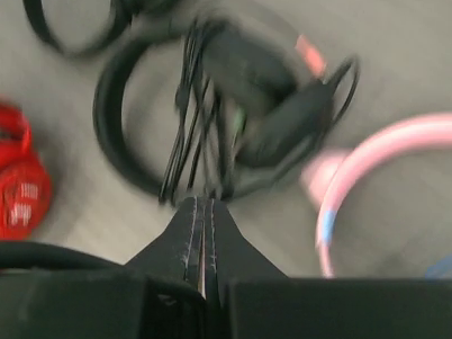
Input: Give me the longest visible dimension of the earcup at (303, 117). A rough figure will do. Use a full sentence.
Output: The longest side of the earcup at (303, 117) is approximately 8cm.
